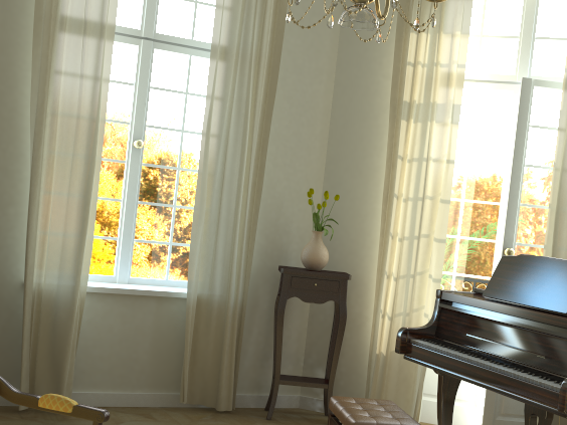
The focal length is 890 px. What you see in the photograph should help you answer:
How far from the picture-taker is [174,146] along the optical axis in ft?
22.5

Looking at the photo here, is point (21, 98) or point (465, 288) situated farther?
point (465, 288)

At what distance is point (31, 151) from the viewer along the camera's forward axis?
5.96 meters

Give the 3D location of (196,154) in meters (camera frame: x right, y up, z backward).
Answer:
(-0.67, 0.45, -6.93)

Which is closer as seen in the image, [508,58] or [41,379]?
[41,379]

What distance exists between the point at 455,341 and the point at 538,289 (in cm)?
66

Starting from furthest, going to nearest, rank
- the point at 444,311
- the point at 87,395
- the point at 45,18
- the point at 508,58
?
1. the point at 508,58
2. the point at 87,395
3. the point at 45,18
4. the point at 444,311

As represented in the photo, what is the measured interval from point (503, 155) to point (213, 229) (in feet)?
7.52

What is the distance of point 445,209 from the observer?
6479mm

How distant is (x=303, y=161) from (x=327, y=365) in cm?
158

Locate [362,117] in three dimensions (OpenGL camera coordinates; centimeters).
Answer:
(61, 74, -692)

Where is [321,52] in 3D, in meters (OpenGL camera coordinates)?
(0.29, 1.24, -6.96)

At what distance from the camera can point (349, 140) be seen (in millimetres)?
6954

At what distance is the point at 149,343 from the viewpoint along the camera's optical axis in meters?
6.51

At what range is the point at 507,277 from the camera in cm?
504

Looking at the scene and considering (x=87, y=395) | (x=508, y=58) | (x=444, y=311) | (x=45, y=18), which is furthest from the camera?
(x=508, y=58)

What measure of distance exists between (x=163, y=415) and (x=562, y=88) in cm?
363

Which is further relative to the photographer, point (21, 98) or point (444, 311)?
point (21, 98)

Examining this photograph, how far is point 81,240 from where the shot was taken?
237 inches

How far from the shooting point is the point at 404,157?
6.61 m

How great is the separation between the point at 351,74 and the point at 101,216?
2.21 metres

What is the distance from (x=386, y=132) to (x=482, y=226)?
1040 millimetres

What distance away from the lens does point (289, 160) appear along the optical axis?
6.89 m
